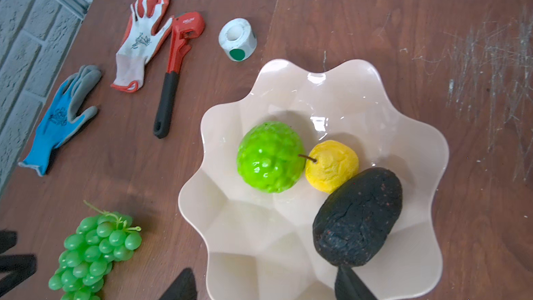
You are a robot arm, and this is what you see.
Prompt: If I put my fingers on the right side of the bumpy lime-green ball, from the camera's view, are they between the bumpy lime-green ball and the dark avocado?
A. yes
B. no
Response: A

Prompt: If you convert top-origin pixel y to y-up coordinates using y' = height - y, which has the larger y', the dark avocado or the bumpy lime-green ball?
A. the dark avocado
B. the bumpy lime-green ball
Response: B

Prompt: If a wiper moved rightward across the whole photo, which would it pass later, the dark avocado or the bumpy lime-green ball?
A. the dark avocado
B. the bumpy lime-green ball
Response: A

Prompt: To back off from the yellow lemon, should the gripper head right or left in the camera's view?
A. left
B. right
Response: A

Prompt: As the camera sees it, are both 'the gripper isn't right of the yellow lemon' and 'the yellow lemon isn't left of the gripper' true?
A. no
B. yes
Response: B

